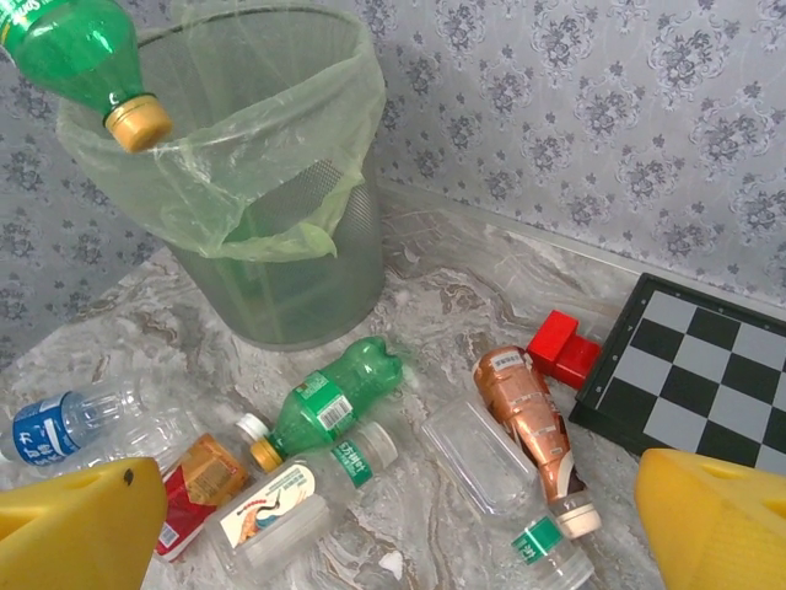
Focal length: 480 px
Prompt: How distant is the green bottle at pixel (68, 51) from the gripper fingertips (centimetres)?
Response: Looks like 24 cm.

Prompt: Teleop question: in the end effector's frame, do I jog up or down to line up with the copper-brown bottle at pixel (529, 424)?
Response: In the end effector's frame, pointing straight at the copper-brown bottle at pixel (529, 424) requires the gripper to move down.

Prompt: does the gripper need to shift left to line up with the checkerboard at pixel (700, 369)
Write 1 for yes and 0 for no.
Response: 0

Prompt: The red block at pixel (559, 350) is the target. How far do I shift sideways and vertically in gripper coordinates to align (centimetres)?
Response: The sideways and vertical offset from the gripper's axis to the red block at pixel (559, 350) is 16 cm to the right and 18 cm down.

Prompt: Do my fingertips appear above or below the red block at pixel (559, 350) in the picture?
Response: The fingertips appear below the red block at pixel (559, 350) in the picture.

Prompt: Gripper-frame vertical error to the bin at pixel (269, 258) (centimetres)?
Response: The up/down move of the end effector in its own frame that lines it up with the bin at pixel (269, 258) is 7 cm down.

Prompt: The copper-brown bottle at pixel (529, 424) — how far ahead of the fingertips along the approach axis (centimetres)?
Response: 25 cm ahead.

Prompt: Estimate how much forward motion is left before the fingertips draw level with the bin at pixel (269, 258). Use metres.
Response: Close to 0.32 m.

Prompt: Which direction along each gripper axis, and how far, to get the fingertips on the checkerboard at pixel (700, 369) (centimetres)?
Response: The TCP reaches the checkerboard at pixel (700, 369) after a tool-frame translation of 28 cm to the right, 17 cm down and 29 cm forward.

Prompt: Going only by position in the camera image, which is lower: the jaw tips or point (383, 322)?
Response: The jaw tips are lower in the camera image.

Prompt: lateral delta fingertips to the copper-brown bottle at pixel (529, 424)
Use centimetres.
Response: For the copper-brown bottle at pixel (529, 424): 11 cm to the right.

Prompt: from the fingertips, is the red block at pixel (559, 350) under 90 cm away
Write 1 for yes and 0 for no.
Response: 1

